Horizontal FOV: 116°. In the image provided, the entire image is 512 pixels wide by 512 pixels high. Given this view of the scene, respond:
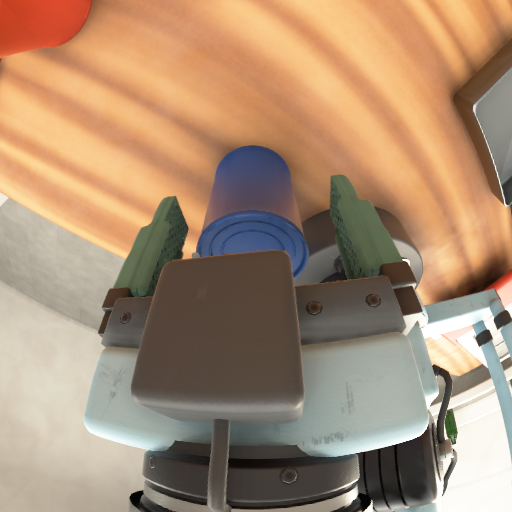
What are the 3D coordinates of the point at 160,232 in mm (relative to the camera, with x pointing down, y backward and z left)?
(-12, -124, 50)

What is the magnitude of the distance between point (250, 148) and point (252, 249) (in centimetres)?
8.5

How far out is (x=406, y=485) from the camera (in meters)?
0.09

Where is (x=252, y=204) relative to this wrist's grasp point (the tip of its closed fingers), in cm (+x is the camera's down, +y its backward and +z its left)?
(0.8, 3.3, 0.1)

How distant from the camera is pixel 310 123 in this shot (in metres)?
0.16

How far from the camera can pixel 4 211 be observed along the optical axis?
122.5 cm

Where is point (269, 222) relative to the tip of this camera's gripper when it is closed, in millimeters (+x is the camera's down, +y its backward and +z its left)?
(17, 31, -8)

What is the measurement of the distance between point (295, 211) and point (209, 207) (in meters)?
0.05

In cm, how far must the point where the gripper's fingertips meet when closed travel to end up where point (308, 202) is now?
7.8

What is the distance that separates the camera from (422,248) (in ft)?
0.84

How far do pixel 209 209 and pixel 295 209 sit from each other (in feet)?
0.16

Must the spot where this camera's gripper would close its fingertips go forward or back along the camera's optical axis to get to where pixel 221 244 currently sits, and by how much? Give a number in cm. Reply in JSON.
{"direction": "back", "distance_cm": 2.1}

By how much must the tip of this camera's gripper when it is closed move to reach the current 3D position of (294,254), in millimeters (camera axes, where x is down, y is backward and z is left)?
(33, 16, -22)

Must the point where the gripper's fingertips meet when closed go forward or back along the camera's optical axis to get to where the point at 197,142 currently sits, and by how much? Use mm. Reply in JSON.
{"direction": "forward", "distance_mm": 20}

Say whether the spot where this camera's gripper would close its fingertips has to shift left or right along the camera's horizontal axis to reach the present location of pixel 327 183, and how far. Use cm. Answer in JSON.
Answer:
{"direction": "right", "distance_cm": 6.1}

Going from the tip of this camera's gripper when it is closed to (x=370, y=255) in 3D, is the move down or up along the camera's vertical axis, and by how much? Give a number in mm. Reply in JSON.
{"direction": "down", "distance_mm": 33}

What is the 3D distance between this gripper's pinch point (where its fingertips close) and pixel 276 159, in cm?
4.3

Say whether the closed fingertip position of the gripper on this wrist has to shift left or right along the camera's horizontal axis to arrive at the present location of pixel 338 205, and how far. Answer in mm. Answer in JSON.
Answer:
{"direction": "right", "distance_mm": 43}

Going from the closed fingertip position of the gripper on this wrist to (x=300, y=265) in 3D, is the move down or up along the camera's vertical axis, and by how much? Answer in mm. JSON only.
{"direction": "down", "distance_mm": 39}

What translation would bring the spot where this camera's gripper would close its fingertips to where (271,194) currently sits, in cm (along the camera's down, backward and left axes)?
(0.1, 2.3, -0.9)
